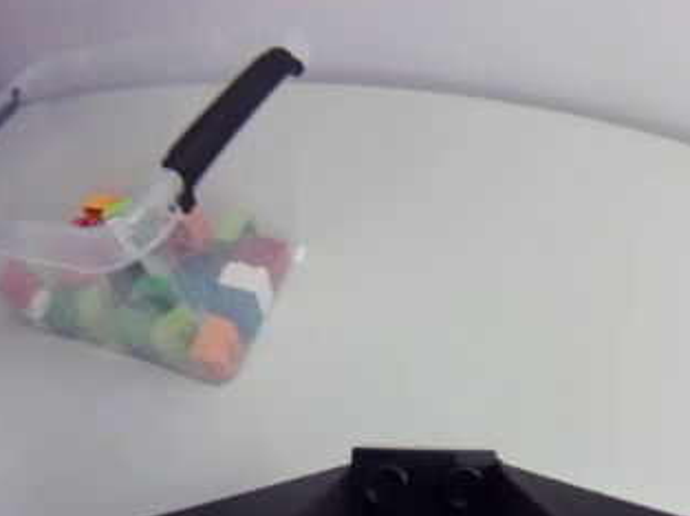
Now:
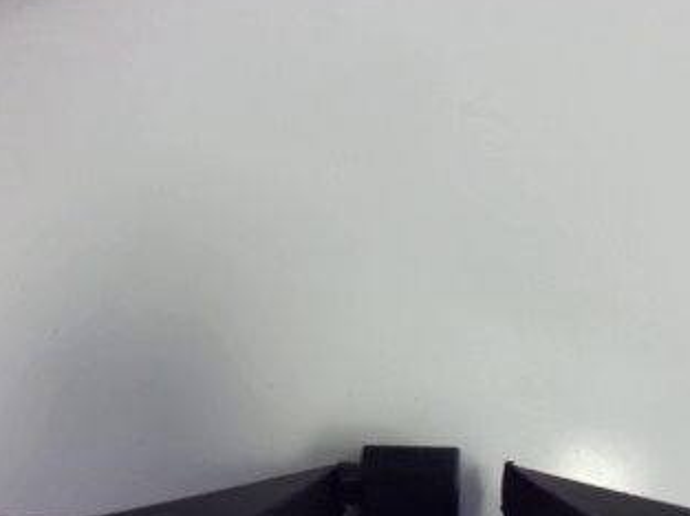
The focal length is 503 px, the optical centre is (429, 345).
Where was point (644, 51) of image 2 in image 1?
[647, 419]
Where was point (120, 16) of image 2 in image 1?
[296, 449]
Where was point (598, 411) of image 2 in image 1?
out of view
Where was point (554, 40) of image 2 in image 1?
[594, 439]
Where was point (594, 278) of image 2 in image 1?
out of view
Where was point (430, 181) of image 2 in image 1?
out of view
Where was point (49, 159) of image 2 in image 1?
out of view
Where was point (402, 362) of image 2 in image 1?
out of view
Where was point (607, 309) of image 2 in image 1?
out of view
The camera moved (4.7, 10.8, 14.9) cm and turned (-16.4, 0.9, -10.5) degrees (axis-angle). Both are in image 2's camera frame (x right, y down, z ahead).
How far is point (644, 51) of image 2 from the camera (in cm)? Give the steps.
Same point in image 1: (647, 419)
Lens distortion: too large to triangulate
Depth: about 17.1 cm
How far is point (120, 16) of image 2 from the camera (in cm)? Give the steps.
Same point in image 1: (296, 449)
Lens distortion: too large to triangulate
Depth: about 15.5 cm
